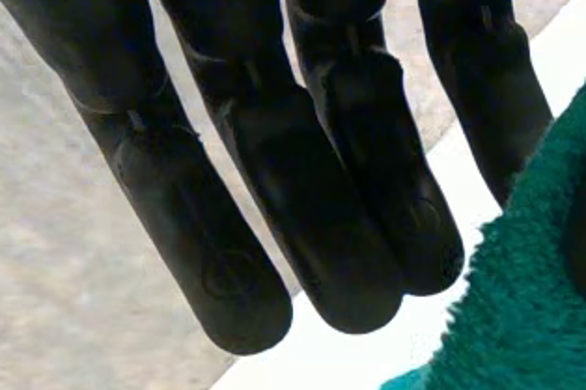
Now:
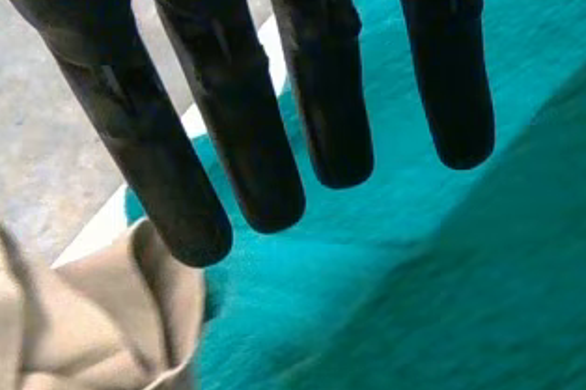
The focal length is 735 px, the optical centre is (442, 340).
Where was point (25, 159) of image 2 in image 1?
[135, 348]
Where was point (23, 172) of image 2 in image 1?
[133, 362]
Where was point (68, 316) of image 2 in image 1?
out of view
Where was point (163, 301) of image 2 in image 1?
out of view
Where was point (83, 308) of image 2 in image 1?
out of view
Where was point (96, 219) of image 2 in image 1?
out of view
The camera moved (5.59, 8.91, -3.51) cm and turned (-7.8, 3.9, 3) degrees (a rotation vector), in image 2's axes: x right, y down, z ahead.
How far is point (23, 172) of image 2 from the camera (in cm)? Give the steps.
Match in image 1: (133, 362)
Lens distortion: small
Without the rotation = (133, 362) rotated by (7.8, -3.9, -3) degrees = (70, 279)
Parallax in y = 279 - 172 = 107 px
Pixels from centre = 279 - 340 = -61 px
Depth = (focal length · move down - pixels from centre · move ahead) / parallax = (735 · 8.91 - (-61) · (-3.51)) / 107 = (6548.85 - 214.11) / 107 = 6334.74 / 107 = 59.2 cm
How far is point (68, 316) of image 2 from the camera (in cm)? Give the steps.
Match in image 1: out of view, so can't triangulate
Depth by eye ≈ 26.0 cm
